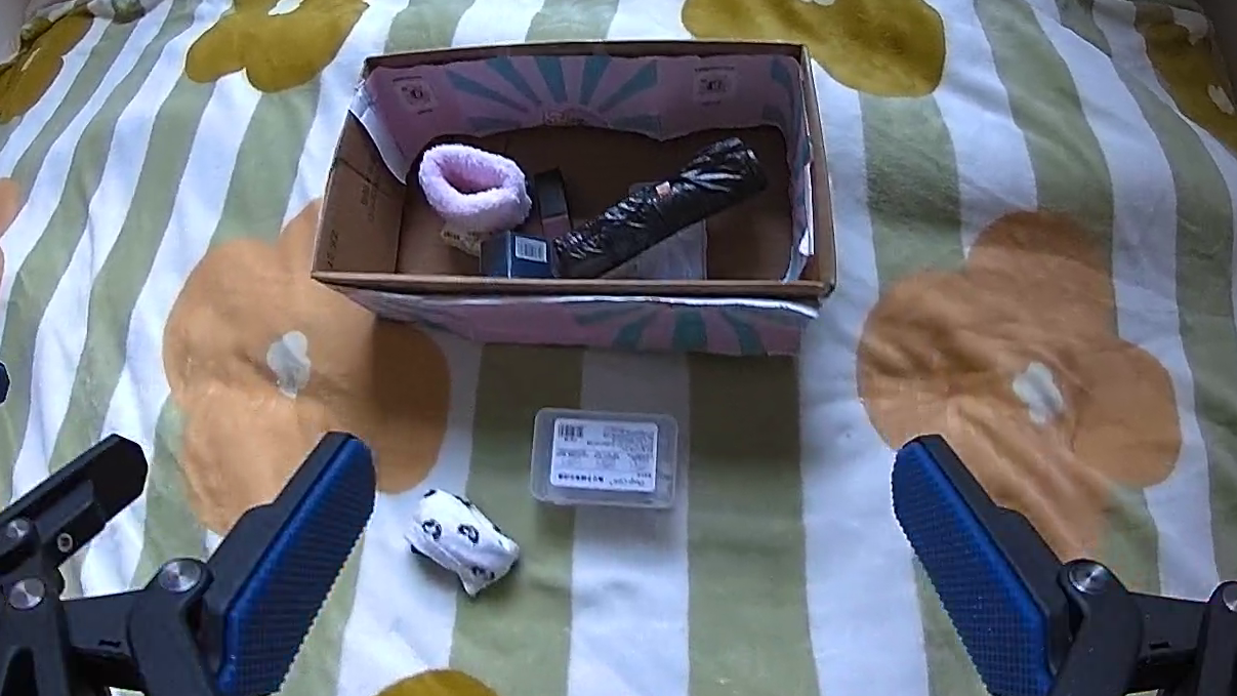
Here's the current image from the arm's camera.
In terms of actual size, which is smaller: the box at (613,116) or the white label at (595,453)?
=> white label
relative to the box at (613,116), is the white label down or up in the photo
=> down
